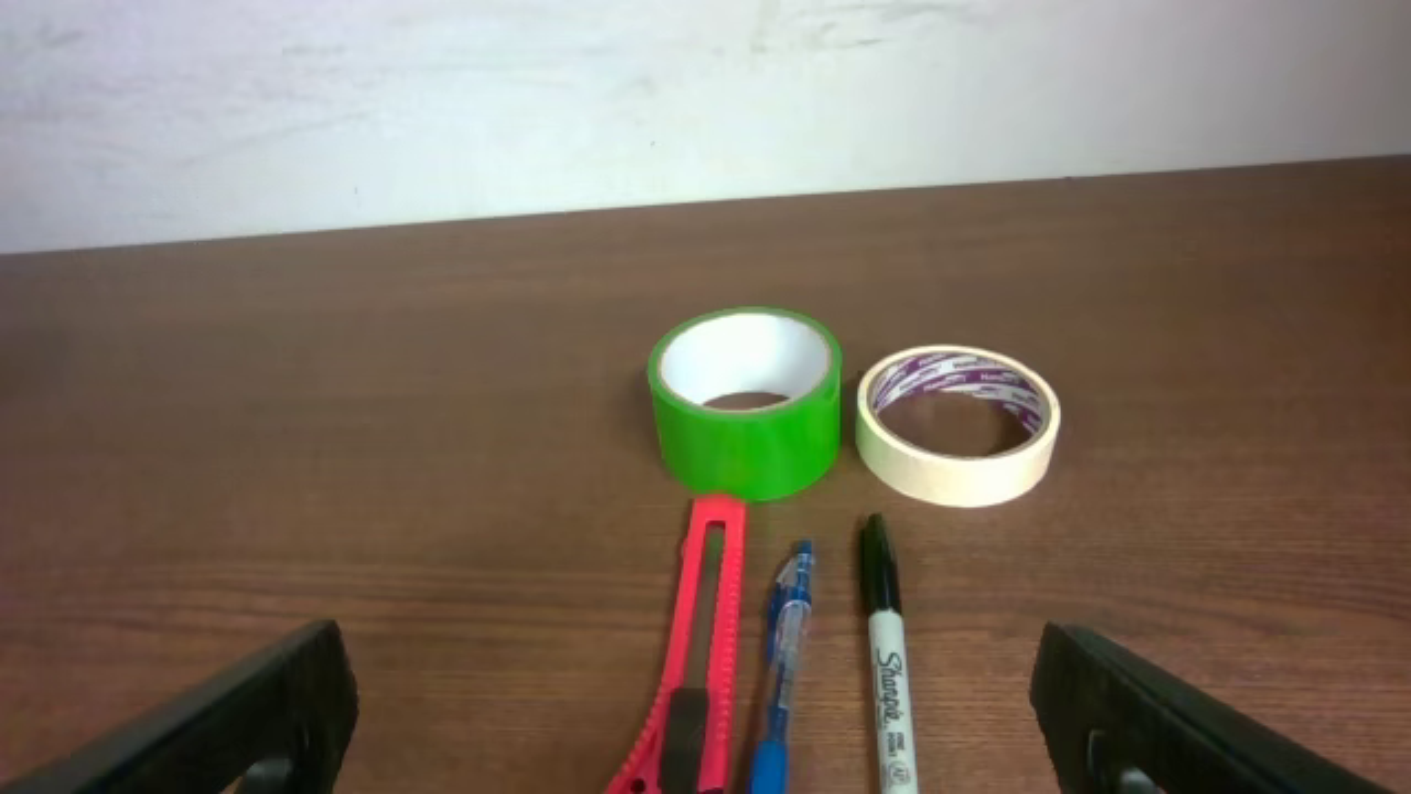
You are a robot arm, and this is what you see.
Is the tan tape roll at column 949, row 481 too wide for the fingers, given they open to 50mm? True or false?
True
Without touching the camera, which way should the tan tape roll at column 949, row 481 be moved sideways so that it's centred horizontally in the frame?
Left
